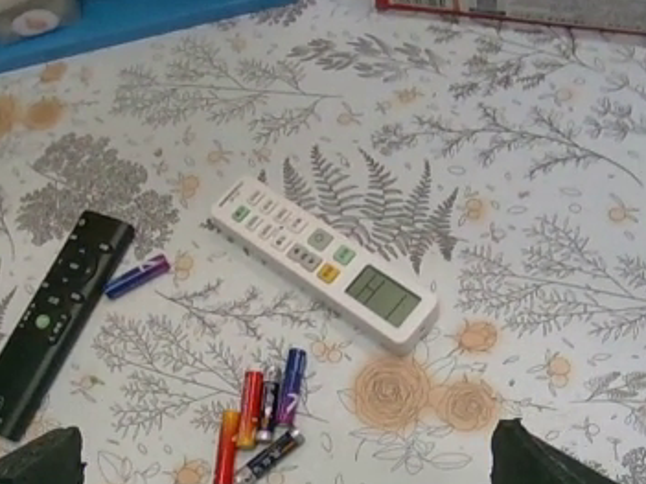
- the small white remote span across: 3.7 cm
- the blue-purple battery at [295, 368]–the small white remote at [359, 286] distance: 5.8 cm
